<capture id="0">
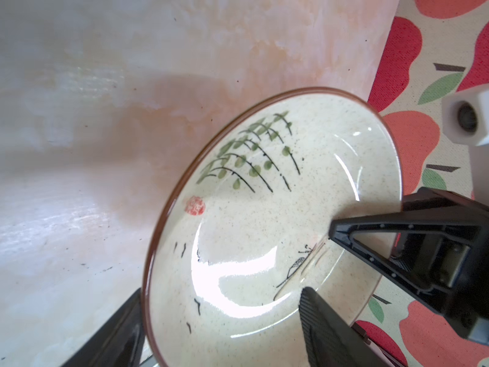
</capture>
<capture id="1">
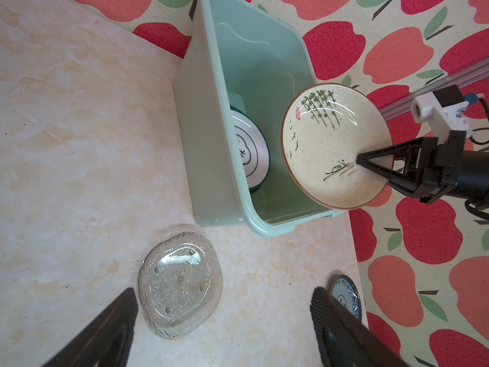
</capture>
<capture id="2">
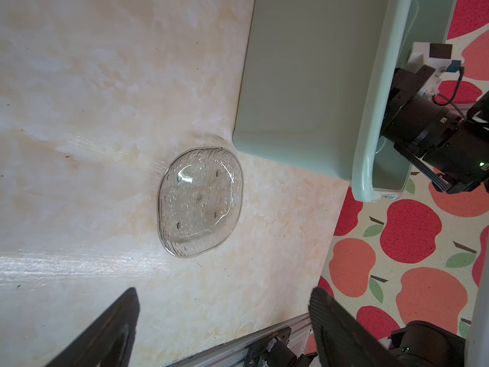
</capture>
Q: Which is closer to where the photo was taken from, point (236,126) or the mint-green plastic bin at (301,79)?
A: The mint-green plastic bin at (301,79).
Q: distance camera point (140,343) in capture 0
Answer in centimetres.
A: Roughly 8.2 cm.
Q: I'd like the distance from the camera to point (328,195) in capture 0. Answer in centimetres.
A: Roughly 16.0 cm.
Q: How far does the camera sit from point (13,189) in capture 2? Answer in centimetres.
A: Roughly 15.3 cm.
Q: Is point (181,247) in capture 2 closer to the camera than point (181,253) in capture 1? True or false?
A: True.
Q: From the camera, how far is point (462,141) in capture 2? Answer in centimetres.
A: Roughly 26.3 cm.
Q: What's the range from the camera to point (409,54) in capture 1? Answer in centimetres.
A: Roughly 57.0 cm.
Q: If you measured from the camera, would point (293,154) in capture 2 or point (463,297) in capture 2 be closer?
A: Point (293,154) in capture 2.
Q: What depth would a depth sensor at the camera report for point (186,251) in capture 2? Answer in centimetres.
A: Roughly 30.1 cm.
